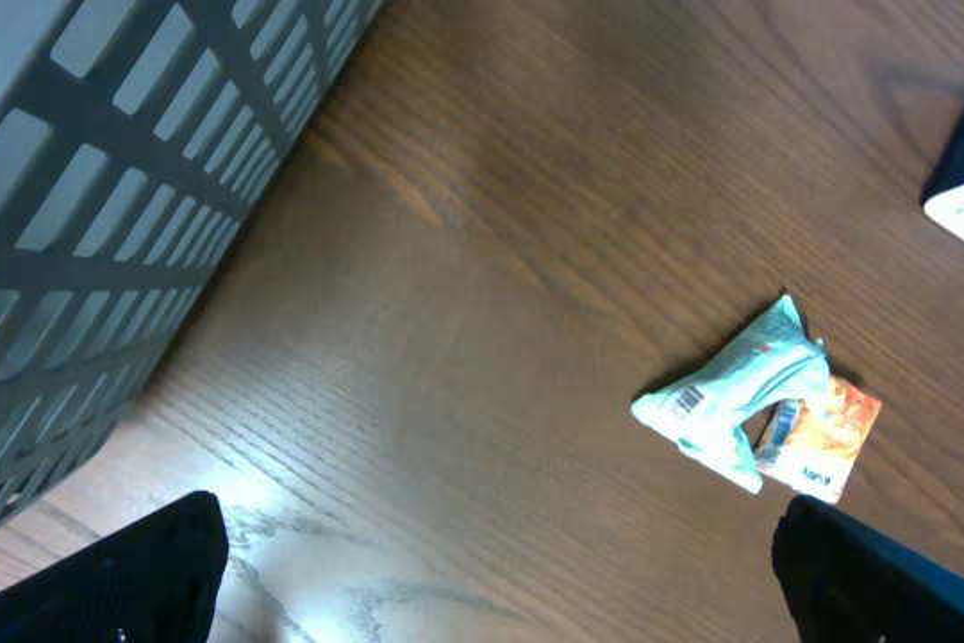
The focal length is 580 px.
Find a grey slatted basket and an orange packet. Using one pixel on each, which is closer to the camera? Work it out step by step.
Grey slatted basket: pixel (102, 190), depth: about 14.4 cm
Orange packet: pixel (811, 440), depth: about 35.7 cm
Depths: 14.4 < 35.7
Closer to the camera: grey slatted basket
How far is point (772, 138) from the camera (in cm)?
38.3
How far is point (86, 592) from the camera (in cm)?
6.6
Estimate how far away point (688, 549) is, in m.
0.377
